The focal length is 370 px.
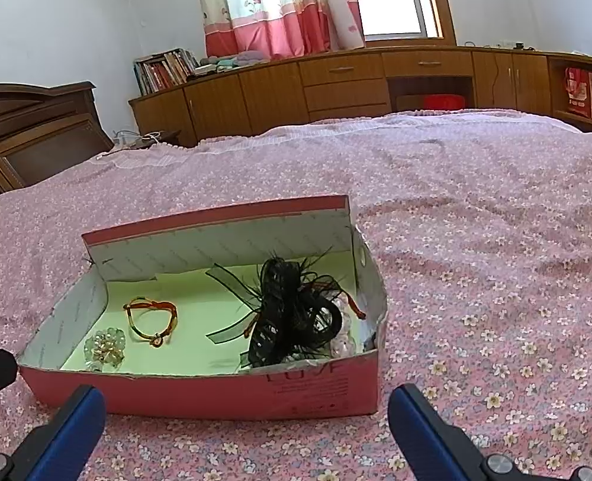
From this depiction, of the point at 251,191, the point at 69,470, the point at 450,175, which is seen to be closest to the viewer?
the point at 69,470

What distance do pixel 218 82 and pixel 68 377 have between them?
7.290 ft

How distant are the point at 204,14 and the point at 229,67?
536 mm

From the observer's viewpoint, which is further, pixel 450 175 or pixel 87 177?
pixel 87 177

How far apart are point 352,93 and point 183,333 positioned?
209.6cm

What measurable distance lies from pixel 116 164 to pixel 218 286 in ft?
3.247

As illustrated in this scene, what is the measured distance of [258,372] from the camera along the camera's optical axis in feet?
0.602

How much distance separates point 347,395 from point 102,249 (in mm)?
284

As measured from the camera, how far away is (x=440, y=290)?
0.939 ft

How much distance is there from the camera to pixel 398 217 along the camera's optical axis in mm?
408

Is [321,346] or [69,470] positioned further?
[321,346]

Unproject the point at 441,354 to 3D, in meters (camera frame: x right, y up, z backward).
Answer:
(0.100, -0.073, -0.223)

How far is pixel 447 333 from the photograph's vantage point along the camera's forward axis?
23.9 centimetres

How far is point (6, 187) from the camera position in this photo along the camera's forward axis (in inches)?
38.99

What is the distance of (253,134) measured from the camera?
222.7cm

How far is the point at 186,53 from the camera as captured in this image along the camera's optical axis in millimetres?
2286

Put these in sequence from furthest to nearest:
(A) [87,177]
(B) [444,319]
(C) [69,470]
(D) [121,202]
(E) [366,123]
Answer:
(E) [366,123] > (A) [87,177] > (D) [121,202] > (B) [444,319] > (C) [69,470]

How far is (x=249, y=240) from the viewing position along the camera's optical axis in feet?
1.088

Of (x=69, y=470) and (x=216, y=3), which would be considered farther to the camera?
(x=216, y=3)

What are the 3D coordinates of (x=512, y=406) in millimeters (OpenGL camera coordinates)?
(136, -93, -175)

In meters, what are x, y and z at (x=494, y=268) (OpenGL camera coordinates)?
(0.182, -0.020, -0.296)

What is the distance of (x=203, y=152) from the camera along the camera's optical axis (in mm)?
1107

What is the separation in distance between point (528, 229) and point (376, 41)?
2405 millimetres
